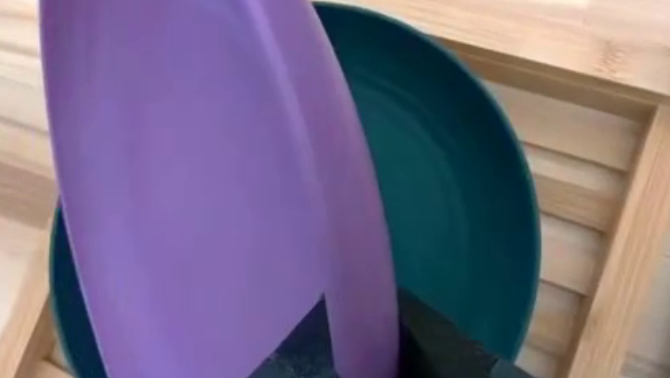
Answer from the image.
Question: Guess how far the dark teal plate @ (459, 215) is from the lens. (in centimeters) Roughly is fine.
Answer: 20 cm.

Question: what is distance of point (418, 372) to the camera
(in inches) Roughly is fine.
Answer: 3 in.

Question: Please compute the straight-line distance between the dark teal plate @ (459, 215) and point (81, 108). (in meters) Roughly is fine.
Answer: 0.15 m.

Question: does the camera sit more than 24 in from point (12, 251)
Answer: No.

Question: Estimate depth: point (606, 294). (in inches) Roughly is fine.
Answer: 8 in.

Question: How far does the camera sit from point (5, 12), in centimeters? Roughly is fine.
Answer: 31 cm.

